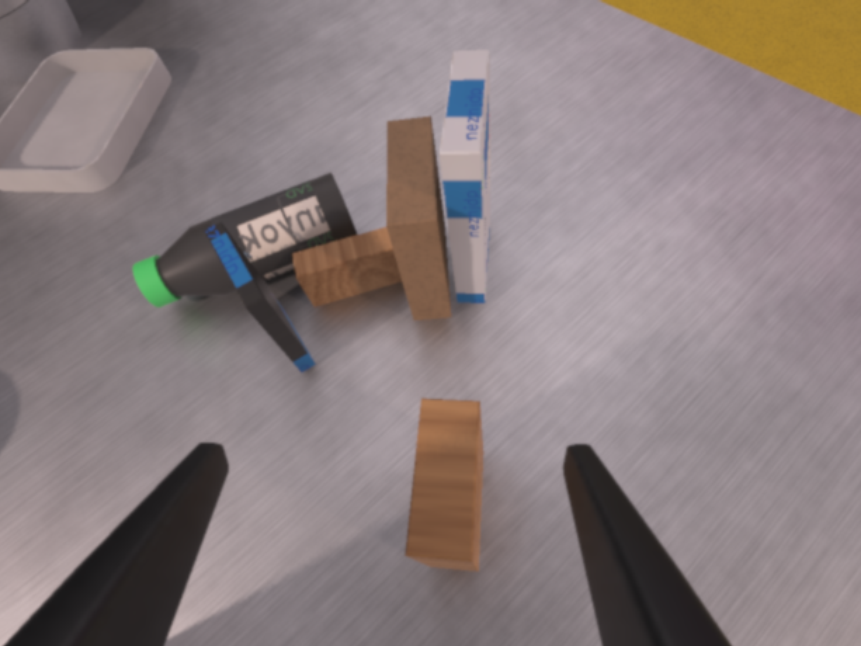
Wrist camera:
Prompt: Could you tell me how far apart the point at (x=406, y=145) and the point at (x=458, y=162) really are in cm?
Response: 5

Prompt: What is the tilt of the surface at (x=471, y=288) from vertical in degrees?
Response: 0

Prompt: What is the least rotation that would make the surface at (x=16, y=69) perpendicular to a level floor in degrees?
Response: 12

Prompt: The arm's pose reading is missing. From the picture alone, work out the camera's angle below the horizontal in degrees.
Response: 60

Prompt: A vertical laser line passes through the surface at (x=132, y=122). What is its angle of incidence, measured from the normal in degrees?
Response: 90

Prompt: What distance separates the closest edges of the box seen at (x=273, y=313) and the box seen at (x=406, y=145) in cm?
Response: 6

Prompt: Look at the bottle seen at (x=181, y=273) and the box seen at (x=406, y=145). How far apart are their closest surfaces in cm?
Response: 3

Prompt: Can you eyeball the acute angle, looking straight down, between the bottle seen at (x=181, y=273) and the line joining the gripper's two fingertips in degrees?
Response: 23

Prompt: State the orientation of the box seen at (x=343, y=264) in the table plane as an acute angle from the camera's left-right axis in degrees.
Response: 15

